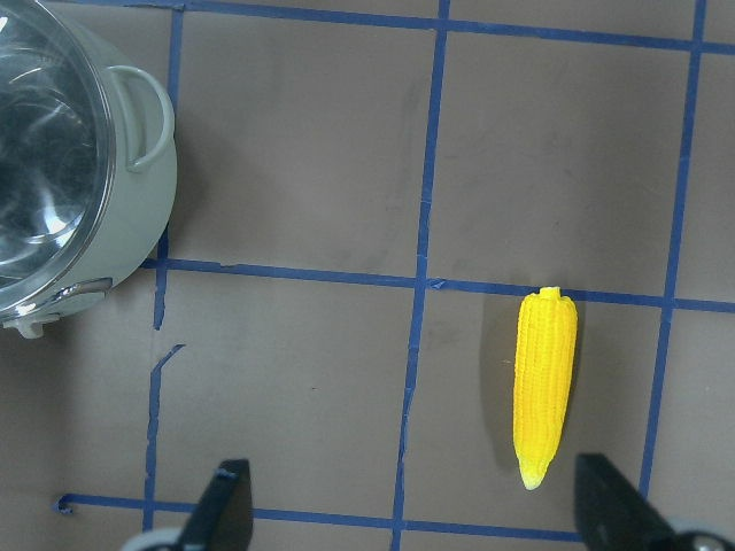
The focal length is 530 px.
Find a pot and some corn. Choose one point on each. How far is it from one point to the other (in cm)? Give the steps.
Pot: at (125, 196), depth ~ 37.2 cm
Corn: at (544, 386), depth ~ 46.1 cm
Gap in the image plane ~ 35.5 cm
Depth gap = 46.1 - 37.2 = 8.9 cm
Total distance = sqrt(gap in the image plane**2 + depth gap**2) = sqrt(35.5**2 + 8.9**2) = 36.6 cm
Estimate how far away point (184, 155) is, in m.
0.491
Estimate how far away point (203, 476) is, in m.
0.512
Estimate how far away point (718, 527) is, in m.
0.514
